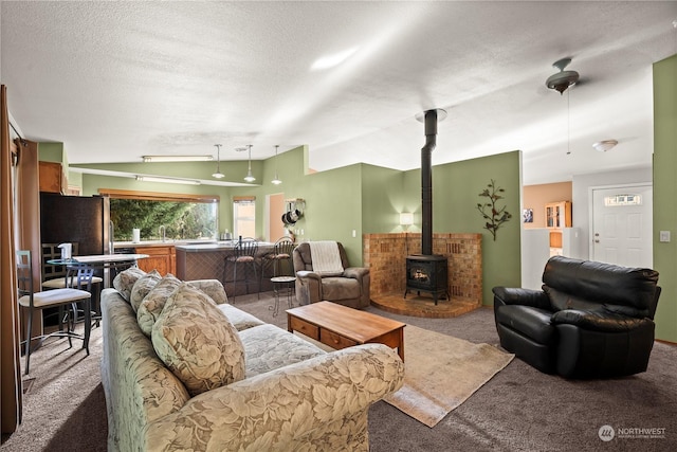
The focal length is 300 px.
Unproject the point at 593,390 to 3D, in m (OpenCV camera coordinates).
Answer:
(1.85, 1.19, 2.19)

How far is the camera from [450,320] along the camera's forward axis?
3.92 m

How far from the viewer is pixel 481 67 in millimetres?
2930

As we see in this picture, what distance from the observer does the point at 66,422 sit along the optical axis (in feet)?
6.27

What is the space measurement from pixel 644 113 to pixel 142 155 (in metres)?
7.63

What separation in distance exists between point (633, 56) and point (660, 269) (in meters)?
2.11

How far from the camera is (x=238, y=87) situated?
291 cm

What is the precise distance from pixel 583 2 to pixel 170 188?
732cm

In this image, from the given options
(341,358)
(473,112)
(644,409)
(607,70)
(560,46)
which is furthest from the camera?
(473,112)

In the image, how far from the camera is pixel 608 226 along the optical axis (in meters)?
6.47

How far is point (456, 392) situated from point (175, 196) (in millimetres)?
6847

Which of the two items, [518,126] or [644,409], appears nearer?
[644,409]

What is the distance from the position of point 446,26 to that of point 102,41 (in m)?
2.41

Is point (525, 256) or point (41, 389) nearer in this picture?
point (41, 389)

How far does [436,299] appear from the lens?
14.4ft

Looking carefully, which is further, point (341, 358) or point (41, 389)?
point (41, 389)

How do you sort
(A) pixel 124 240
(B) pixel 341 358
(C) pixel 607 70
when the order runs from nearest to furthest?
(B) pixel 341 358
(C) pixel 607 70
(A) pixel 124 240

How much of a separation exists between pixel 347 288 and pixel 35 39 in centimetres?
385

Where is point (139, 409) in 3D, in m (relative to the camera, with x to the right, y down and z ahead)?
(-0.65, 0.60, 0.99)

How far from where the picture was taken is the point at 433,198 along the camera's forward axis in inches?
204

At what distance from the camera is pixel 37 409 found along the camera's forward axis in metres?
2.05

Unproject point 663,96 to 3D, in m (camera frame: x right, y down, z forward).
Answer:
(3.27, -1.30, 3.04)

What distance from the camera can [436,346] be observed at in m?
3.03
